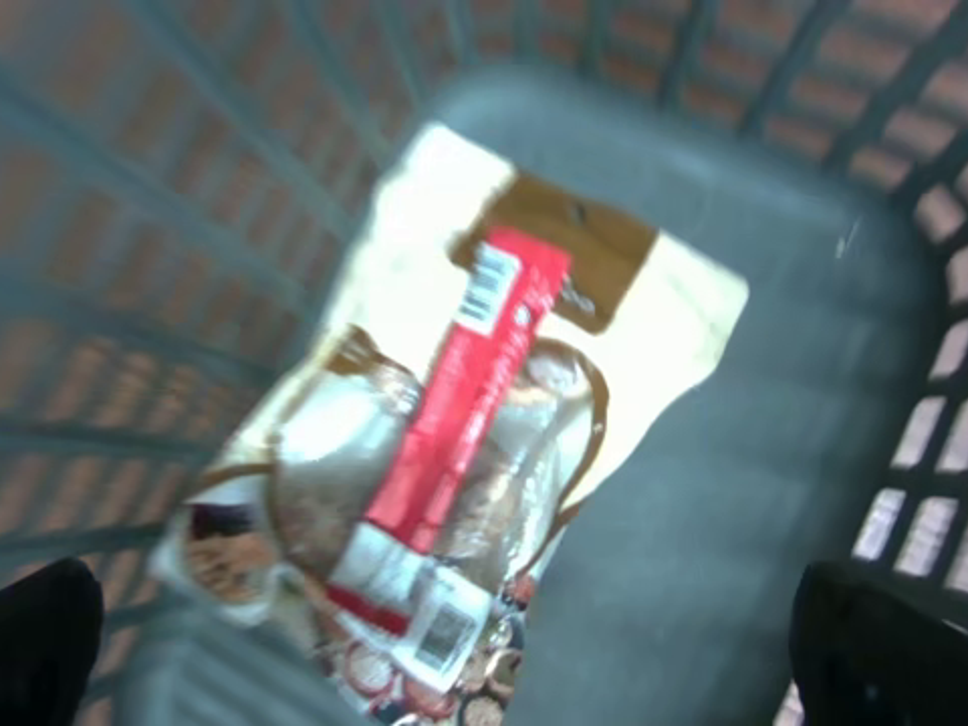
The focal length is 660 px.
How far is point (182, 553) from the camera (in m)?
0.257
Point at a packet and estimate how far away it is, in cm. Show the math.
Position in the image: (632, 331)
Opposite edges: (312, 656), (591, 203)
Apparent size = √((591 − 312)² + (656 − 203)²) = 532 px
Real size ≈ 21.5 cm
Distance from the camera = focal length × real size / apparent size = 660 × 21.5 / 532 = 26.7 cm
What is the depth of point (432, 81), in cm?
27.5
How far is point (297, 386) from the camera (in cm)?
27.4
